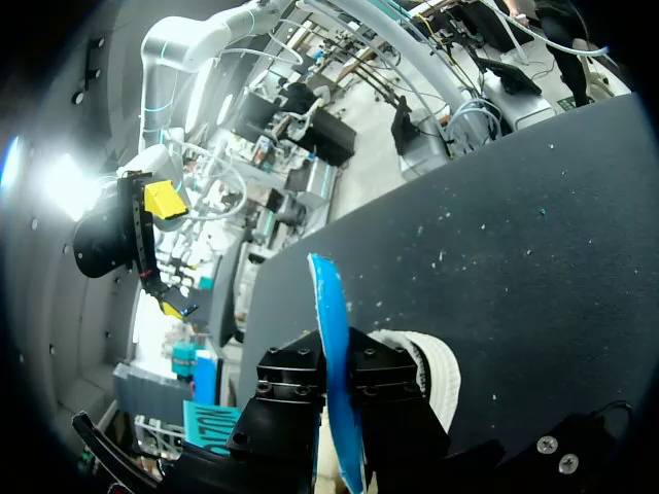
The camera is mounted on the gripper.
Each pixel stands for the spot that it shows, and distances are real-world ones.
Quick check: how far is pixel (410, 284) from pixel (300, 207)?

2.205 m.

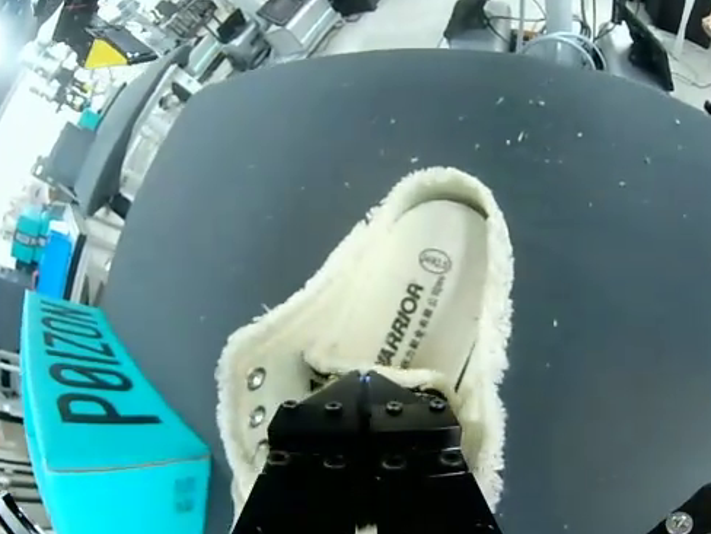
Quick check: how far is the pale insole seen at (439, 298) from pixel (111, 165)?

1.128 m.

